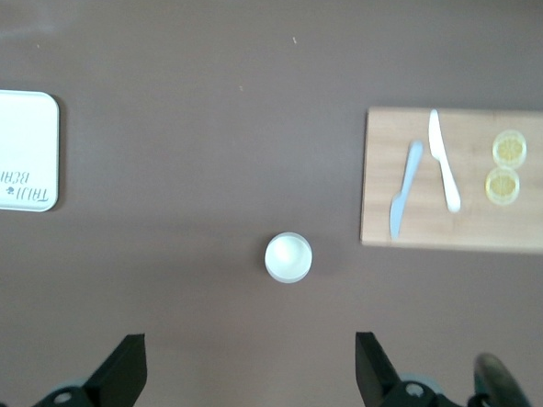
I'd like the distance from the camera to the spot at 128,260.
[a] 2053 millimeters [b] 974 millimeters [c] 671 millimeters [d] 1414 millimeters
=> c
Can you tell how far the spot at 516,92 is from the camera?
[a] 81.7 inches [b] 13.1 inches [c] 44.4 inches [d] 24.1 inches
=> d
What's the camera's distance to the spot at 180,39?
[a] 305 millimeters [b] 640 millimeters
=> b
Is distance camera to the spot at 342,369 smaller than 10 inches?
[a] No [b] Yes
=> a
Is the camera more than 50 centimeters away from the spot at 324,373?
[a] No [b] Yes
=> b
